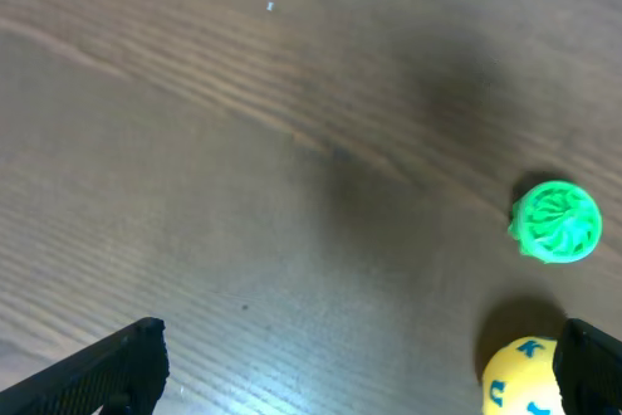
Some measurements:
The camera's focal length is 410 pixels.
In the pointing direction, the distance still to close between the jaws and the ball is 72 mm.
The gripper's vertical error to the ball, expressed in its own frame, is 104 mm down.
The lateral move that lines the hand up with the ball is 85 mm to the right.
